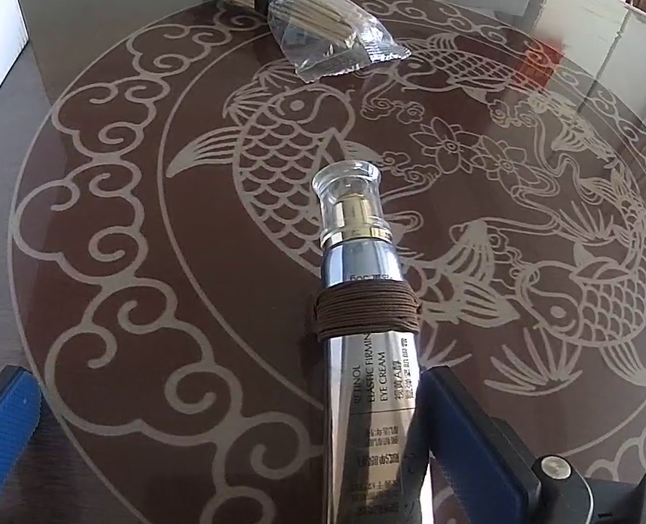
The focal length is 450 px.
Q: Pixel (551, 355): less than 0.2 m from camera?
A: yep
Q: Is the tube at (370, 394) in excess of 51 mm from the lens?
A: yep
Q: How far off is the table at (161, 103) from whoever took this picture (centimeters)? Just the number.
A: 17.1
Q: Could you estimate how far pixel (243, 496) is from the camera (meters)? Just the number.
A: 0.103
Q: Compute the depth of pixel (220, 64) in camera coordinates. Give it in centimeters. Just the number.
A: 19.1
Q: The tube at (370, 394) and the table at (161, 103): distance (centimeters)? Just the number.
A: 14.4
